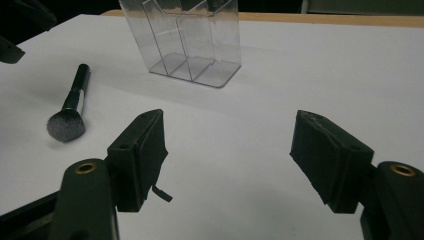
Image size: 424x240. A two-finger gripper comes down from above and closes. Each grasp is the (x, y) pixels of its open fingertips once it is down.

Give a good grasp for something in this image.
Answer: [[33, 143], [103, 115]]

